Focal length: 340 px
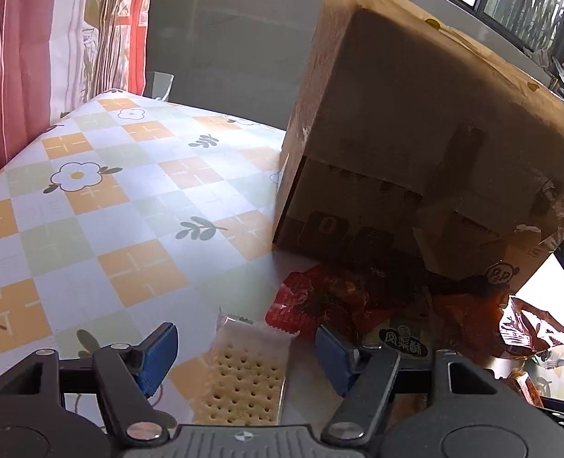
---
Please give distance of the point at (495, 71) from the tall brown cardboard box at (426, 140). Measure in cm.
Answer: 7.7 centimetres
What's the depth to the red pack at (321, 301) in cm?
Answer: 26.0 centimetres
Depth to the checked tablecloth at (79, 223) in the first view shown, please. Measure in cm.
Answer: 26.1 centimetres
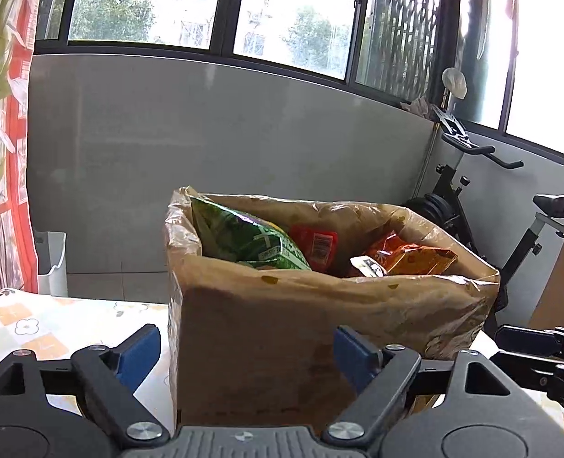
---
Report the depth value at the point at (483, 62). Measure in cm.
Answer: 176.5 centimetres
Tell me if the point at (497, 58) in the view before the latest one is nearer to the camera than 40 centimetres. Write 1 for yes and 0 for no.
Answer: 1
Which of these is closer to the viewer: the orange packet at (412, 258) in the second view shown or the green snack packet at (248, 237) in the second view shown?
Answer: The green snack packet
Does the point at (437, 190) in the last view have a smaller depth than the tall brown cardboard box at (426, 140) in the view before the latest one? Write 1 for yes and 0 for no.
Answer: 0
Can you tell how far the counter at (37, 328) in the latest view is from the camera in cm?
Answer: 38.7 centimetres
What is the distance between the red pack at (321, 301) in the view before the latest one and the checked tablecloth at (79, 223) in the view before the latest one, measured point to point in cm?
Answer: 21.6 centimetres
